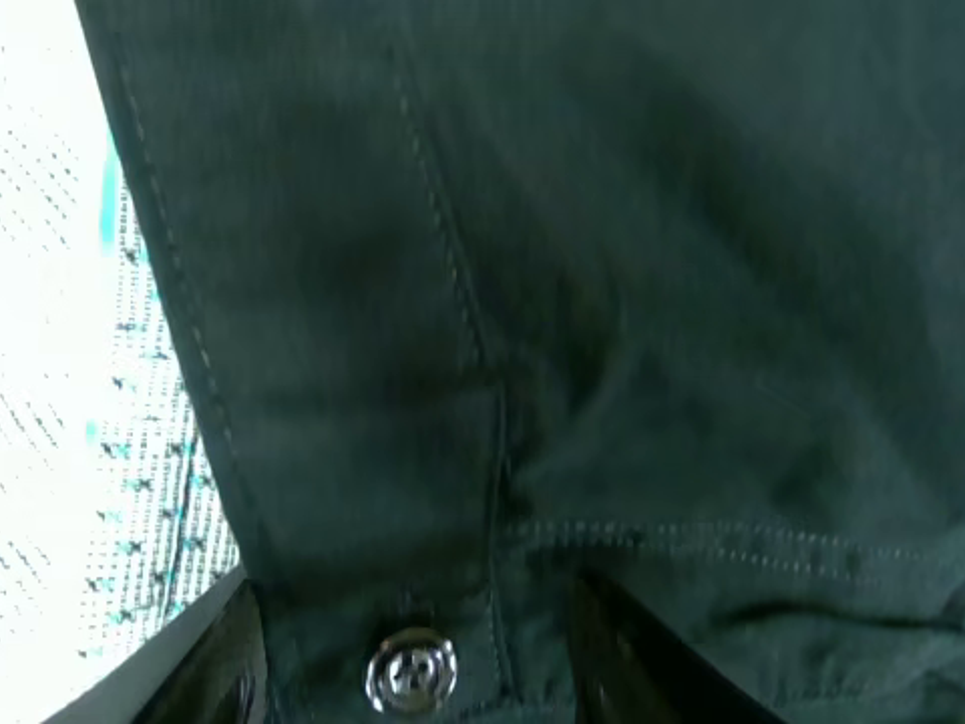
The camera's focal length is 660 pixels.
Laterally, the metal button lies away from the gripper tips by 1 millimetre to the left.
The horizontal offset in the image from the tool tip to the black fabric located at (610, 258) is 32 millimetres to the right.
Looking down the gripper's axis, the fingertips are behind the black fabric located at (610, 258) by 37 millimetres.
To line up on the black fabric located at (610, 258), the camera view shows the gripper should go up.
